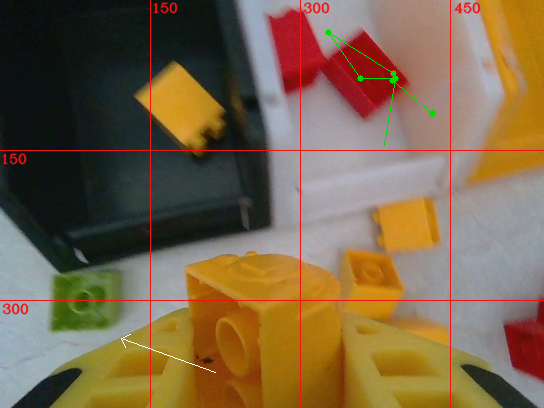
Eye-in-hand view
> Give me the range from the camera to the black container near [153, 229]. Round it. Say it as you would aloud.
Seven inches.
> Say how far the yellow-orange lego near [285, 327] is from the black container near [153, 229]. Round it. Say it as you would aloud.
Five inches.
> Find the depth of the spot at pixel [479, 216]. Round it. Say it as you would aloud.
Nine inches.
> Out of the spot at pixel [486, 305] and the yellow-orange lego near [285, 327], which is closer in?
The yellow-orange lego near [285, 327].
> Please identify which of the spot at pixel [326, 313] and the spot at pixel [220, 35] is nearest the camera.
The spot at pixel [326, 313].
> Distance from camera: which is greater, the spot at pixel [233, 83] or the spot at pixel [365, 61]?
The spot at pixel [365, 61].
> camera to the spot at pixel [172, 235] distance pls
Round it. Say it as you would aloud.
Seven inches.
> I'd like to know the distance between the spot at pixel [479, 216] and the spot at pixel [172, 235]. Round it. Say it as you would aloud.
Eight inches.
